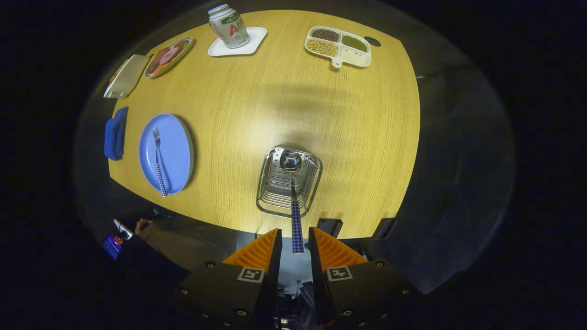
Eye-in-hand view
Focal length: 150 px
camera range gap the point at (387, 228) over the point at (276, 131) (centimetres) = 4.7
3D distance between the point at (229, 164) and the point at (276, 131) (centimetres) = 12.4
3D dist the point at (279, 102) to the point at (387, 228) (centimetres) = 44.9
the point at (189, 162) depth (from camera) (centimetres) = 24.0
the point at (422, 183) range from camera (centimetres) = 27.1
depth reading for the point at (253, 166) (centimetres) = 28.6
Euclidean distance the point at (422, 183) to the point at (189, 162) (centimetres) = 54.1
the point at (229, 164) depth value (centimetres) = 28.1
